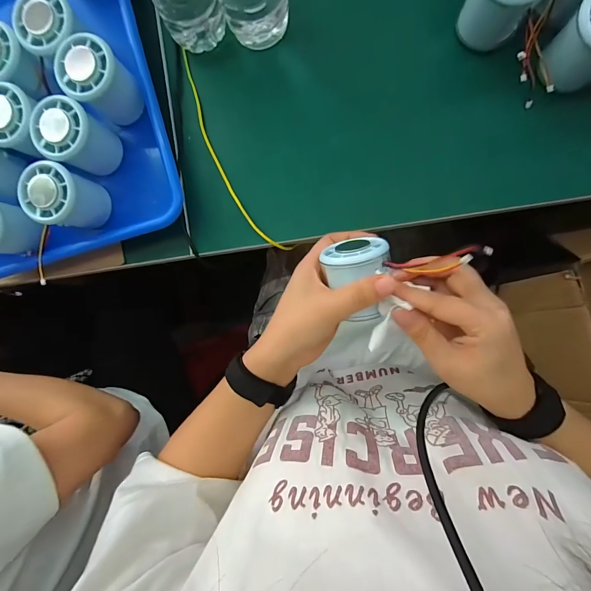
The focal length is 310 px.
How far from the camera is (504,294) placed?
1.405 ft

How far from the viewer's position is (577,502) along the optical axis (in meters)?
0.182

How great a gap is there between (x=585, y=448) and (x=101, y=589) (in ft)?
1.203

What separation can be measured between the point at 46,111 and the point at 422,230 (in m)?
0.468

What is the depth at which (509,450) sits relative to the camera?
21.7cm

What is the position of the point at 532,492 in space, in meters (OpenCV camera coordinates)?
(0.144, 0.119, 0.187)

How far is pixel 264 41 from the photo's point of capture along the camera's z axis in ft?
1.046

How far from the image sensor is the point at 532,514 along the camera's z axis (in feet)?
0.574

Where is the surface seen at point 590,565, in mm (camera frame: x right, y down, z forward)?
(137, 126, 143)

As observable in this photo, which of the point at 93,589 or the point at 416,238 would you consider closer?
the point at 93,589

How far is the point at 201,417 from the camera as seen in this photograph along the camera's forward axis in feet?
1.034

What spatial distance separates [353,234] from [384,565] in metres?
0.235

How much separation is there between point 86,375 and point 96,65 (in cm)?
49.9

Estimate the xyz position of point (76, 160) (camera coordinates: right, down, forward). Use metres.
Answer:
(-0.213, -0.132, 0.300)

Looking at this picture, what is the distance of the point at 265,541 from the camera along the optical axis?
0.189 meters

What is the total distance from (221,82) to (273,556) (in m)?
0.419

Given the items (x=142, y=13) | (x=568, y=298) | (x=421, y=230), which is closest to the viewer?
(x=142, y=13)

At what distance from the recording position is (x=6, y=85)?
280 mm

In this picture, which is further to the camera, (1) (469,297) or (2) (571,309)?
(2) (571,309)

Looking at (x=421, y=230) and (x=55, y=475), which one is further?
(x=421, y=230)

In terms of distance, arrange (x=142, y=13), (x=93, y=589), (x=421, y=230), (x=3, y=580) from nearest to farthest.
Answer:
(x=93, y=589), (x=3, y=580), (x=142, y=13), (x=421, y=230)

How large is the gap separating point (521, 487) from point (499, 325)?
10.0cm

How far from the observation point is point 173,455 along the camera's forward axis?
0.304m
